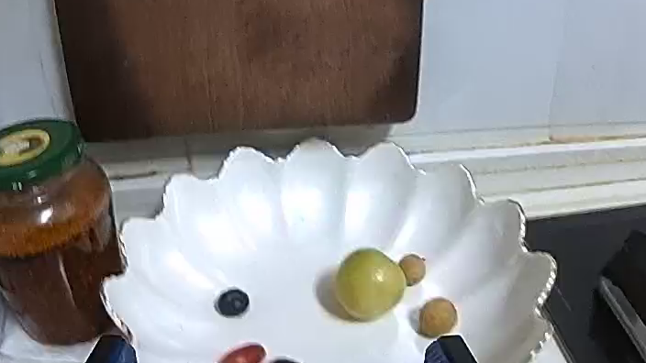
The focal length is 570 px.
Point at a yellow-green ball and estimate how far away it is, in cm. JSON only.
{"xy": [370, 282], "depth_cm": 36.0}
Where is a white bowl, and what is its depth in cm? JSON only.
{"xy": [268, 228], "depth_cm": 45.2}
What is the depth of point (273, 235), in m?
0.450
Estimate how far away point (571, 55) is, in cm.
45.4
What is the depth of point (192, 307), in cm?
38.9
